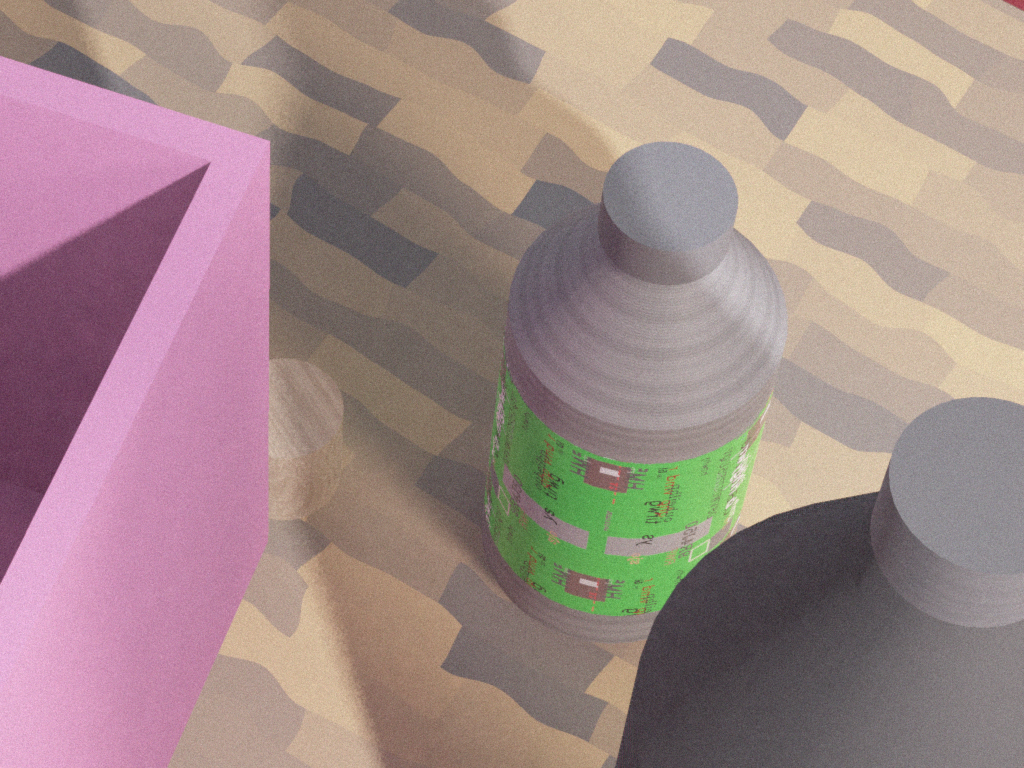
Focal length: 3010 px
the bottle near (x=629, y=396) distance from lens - 68.0 cm
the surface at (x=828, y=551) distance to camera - 46.5 cm
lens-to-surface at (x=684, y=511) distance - 71.8 cm
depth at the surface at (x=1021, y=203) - 85.5 cm
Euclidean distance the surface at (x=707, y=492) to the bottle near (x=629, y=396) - 4.7 cm
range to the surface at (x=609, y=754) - 75.3 cm
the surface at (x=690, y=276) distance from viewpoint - 66.4 cm
